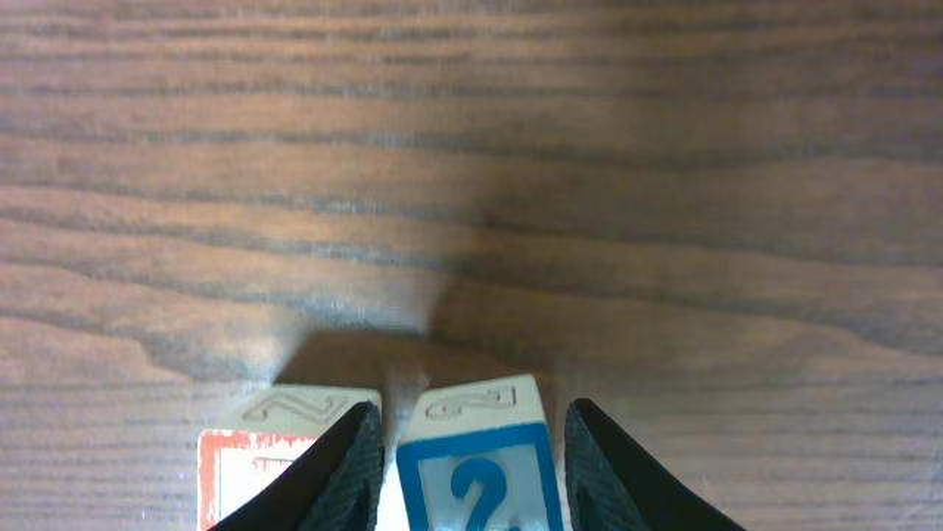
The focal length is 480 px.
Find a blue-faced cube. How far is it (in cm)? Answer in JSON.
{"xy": [473, 455], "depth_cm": 8.7}
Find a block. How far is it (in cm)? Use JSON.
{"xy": [251, 447], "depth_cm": 9.2}
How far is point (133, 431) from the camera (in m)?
0.126
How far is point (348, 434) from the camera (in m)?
0.081
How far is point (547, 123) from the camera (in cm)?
11.6
